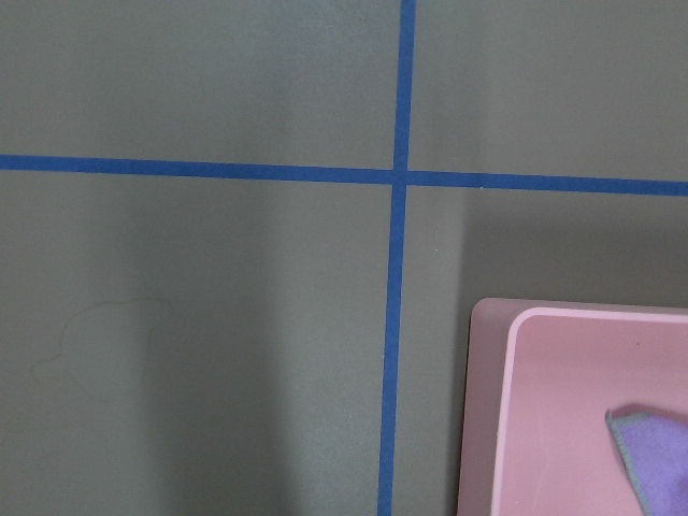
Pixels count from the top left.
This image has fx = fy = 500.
Estimate the distance that separates the cloth at (655, 452) and the surface at (101, 303). No need to be exact.
Answer:
The 3D distance between the cloth at (655, 452) and the surface at (101, 303) comes to 16 in.
How far is the surface at (32, 178) to the surface at (591, 195)? No need to be exact.
Answer:
The segment joining the surface at (32, 178) and the surface at (591, 195) has a length of 15 in.
How distant is the surface at (363, 80) from the surface at (76, 455)? No need to be exact.
Answer:
Measured point to point, the surface at (76, 455) and the surface at (363, 80) are 13 in apart.
